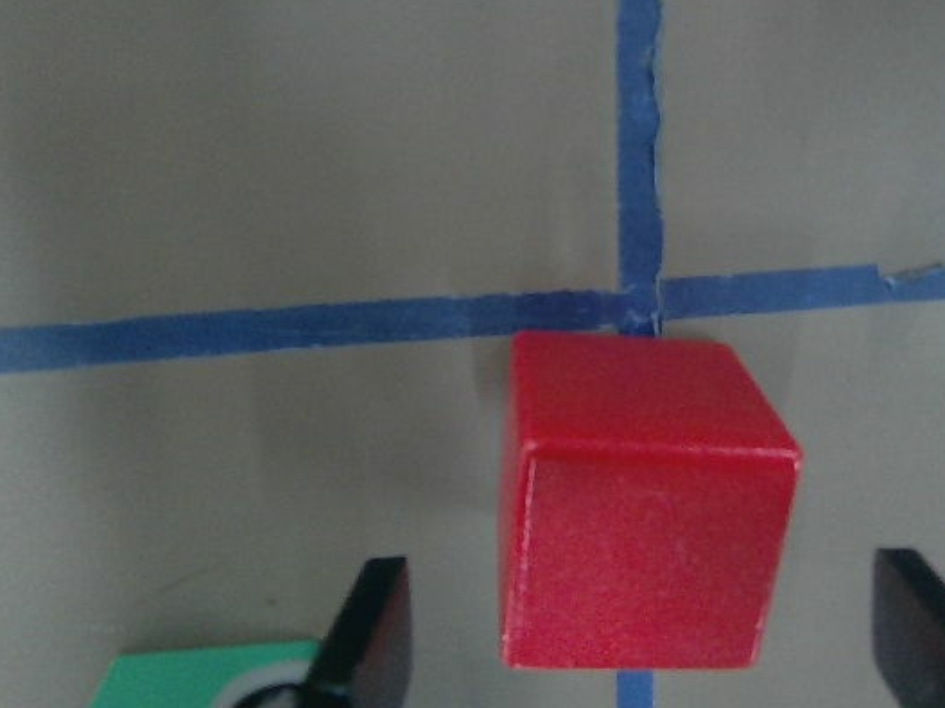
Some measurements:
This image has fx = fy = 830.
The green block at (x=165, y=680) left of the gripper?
Yes
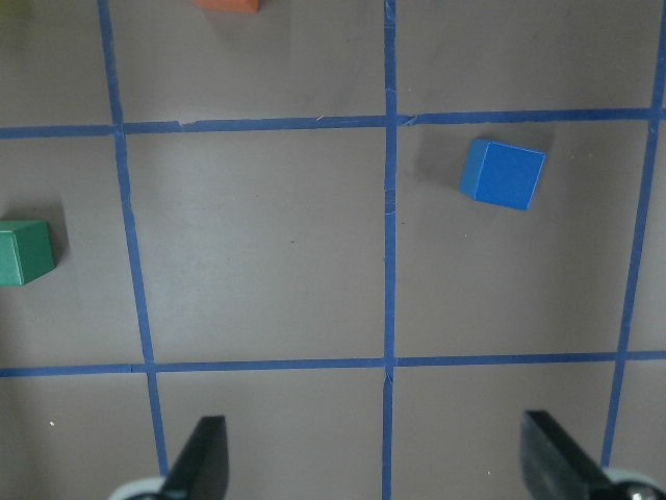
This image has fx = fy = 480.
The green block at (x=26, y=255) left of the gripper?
Yes
